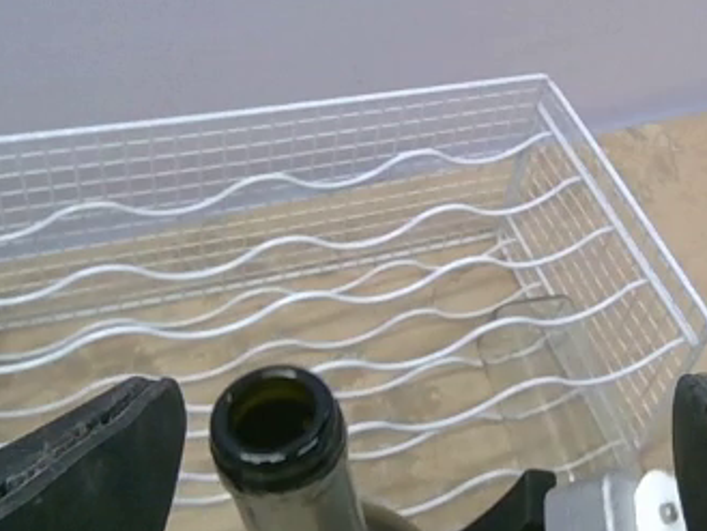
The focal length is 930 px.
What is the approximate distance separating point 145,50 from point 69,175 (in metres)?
0.093

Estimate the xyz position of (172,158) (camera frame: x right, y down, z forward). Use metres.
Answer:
(-0.094, -0.058, 0.507)

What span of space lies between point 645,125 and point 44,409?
0.526 meters

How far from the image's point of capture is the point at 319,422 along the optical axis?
191mm

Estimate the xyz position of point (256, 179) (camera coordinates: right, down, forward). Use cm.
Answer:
(-5.1, -4.8, 51.7)

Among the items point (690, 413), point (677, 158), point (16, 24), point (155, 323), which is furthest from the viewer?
point (677, 158)

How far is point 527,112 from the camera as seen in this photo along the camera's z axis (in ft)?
1.861

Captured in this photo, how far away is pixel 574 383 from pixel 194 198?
0.260 metres

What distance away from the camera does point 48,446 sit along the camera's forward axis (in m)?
0.114

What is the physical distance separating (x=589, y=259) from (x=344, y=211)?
184mm

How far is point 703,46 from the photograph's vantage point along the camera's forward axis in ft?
2.441

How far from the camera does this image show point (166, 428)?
5.71 inches

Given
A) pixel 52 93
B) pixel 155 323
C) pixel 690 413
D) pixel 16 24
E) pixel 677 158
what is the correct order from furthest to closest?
pixel 677 158
pixel 155 323
pixel 52 93
pixel 16 24
pixel 690 413

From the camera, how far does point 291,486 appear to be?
0.628ft

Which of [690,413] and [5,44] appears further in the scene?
[5,44]

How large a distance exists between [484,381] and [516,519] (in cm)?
27.3

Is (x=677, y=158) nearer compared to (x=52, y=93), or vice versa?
(x=52, y=93)

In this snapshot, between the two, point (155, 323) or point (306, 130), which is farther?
point (155, 323)

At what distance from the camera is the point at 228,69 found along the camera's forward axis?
575 millimetres

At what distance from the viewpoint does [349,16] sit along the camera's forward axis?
0.577m

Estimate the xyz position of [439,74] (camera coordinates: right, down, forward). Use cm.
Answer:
(6.2, -13.5, 64.8)

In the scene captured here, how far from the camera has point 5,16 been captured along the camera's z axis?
0.496 metres

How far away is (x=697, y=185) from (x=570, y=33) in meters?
0.176
